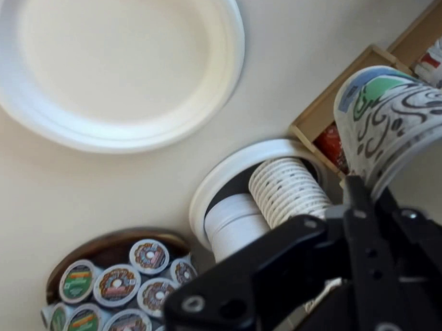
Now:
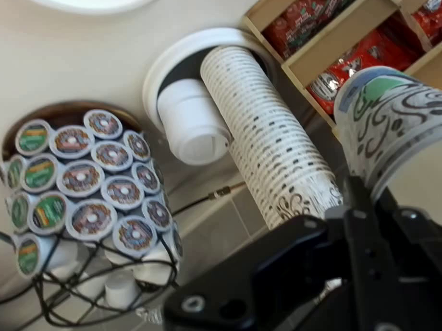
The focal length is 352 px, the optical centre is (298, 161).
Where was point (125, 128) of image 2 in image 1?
[172, 256]
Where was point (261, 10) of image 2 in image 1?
[310, 118]
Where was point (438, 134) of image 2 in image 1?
moved
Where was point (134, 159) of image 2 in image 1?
hidden
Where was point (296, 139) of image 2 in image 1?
hidden
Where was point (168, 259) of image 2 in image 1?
out of view
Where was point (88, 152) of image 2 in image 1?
[134, 296]
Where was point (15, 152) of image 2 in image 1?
[59, 299]
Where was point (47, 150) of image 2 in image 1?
[91, 298]
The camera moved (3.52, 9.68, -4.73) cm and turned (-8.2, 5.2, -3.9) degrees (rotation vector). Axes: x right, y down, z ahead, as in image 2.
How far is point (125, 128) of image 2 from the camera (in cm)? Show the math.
Same point in image 1: (172, 256)
Lens distortion: small
Corrected for the turn = (172, 256) rotated by (8.2, -5.2, 3.9) degrees = (134, 196)
Disparity in y = 196 - 128 = 68 px
Pixels from centre = 196 - 161 = 35 px
Depth = (focal length · move down - pixels from centre · move ahead) / disparity = (352 · 9.68 - 35 · (-4.73)) / 68 = (3407.36 - (-165.55)) / 68 = 3572.91 / 68 = 52.5 cm
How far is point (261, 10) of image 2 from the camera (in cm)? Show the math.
Same point in image 1: (310, 118)
Lens distortion: small
Corrected for the turn = (310, 118) rotated by (8.2, -5.2, 3.9) degrees = (283, 65)
Disparity in y = 65 - 10 = 55 px
Pixels from centre = 65 - 161 = -96 px
Depth = (focal length · move down - pixels from centre · move ahead) / disparity = (352 · 9.68 - (-96) · (-4.73)) / 55 = (3407.36 - 454.08) / 55 = 2953.28 / 55 = 53.7 cm
